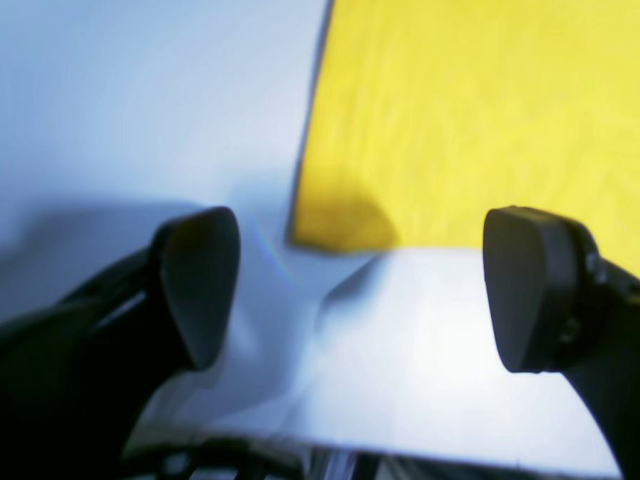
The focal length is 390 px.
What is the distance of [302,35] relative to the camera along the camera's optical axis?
13.6 centimetres

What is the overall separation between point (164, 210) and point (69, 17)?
0.06 m

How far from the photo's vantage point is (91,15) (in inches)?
4.89

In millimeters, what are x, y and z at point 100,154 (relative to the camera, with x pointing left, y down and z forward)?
(63, -25, 120)

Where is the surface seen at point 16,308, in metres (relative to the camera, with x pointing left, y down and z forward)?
(0.079, 0.018, 0.111)

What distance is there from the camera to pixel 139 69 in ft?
0.41

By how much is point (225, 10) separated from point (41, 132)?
0.07 m

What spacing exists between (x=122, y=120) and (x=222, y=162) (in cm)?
3.0

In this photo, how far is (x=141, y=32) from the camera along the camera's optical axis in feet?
0.41

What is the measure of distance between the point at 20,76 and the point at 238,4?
0.07m

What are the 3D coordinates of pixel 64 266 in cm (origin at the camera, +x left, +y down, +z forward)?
(7.0, 0.7, 11.5)

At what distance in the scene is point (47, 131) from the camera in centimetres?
11.8

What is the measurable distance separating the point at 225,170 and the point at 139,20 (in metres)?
0.05

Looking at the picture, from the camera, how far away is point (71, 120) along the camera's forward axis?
4.71 inches

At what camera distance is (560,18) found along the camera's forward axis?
0.16 metres

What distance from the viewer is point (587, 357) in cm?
6.8

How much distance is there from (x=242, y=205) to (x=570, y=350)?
0.10m

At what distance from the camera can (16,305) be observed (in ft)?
0.36
